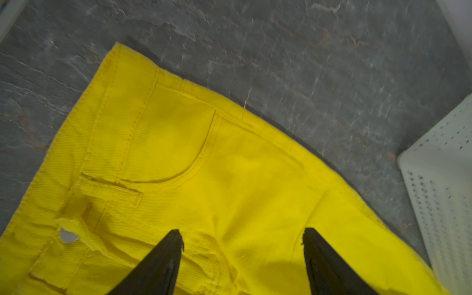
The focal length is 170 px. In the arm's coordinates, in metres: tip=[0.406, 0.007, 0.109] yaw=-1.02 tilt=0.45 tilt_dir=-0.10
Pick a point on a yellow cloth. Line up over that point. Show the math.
Yellow cloth: pixel (161, 159)
Spot straight below the gripper: (215, 185)
Gap right in the picture ≈ -0.053 m
Gap up in the picture ≈ 0.029 m
Picture right, in the arm's axes = (cos(yaw), sin(yaw)) = (cos(-1.02), sin(-1.02)) = (0.523, -0.852)
Picture up, in the arm's axes = (-sin(yaw), cos(yaw)) = (0.852, 0.523)
Move = gap right × picture right + gap up × picture up = -0.053 × (0.523, -0.852) + 0.029 × (0.852, 0.523) = (-0.003, 0.060) m
New position = tip + move = (0.406, 0.007) + (-0.003, 0.060) = (0.403, 0.067) m
Distance to move = √((-0.003)² + 0.060²) = 0.060 m
Lined up already (within 0.02 m)? 0.060 ≥ 0.02, so no
